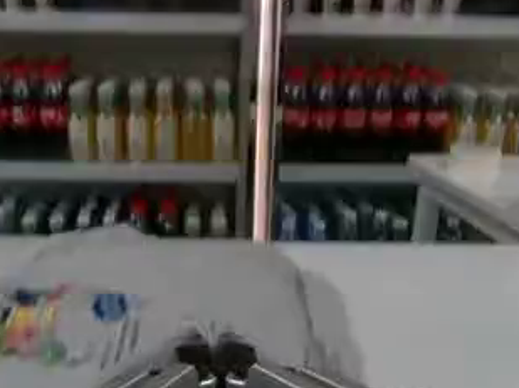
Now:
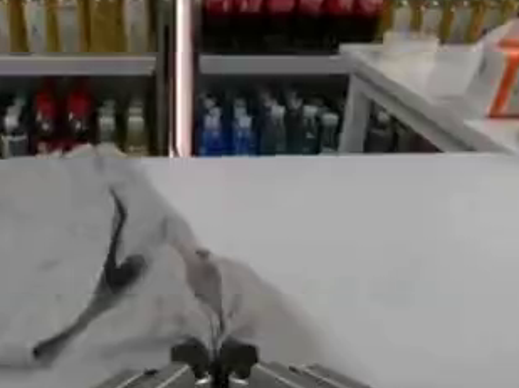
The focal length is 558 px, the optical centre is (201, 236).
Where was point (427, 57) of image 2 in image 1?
[491, 166]
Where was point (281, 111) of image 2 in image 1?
[353, 215]
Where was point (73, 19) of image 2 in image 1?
[168, 134]
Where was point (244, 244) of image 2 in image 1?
[330, 308]
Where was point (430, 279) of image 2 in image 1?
[494, 341]
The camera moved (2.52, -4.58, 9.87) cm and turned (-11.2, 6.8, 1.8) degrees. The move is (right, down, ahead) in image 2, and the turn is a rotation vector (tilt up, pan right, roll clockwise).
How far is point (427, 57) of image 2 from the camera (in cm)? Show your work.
Same point in image 1: (491, 166)
Lens distortion: small
Without the rotation = (491, 166) rotated by (11.2, -6.8, -1.8) degrees = (418, 50)
Disparity in x = 418 - 427 = -9 px, too small to triangulate
Depth ≈ 102.3 cm
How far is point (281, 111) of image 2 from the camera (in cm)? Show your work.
Same point in image 1: (353, 215)
Lens distortion: small
Without the rotation = (353, 215) rotated by (11.2, -6.8, -1.8) degrees = (284, 102)
Disparity in y = 102 - 111 = -9 px, too small to triangulate
Depth ≈ 135.0 cm
